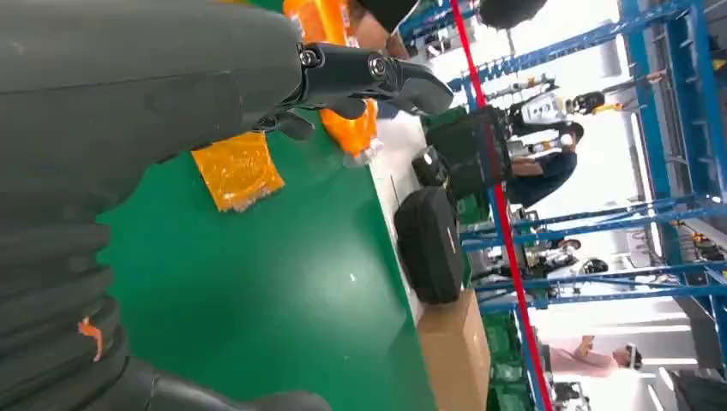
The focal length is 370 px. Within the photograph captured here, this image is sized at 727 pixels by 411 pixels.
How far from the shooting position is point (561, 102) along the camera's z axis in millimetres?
2744

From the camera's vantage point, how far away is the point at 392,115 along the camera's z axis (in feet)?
3.413

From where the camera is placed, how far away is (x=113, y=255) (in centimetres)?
29.8

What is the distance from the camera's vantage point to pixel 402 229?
0.878m

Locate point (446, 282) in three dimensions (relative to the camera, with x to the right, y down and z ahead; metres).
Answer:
(0.188, 0.181, 0.880)

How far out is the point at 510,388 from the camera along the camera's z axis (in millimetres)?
2510

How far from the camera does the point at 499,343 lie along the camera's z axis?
257.9 cm

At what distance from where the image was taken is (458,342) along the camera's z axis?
0.818 meters

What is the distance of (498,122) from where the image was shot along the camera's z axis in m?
2.040

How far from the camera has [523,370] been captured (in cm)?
257.6
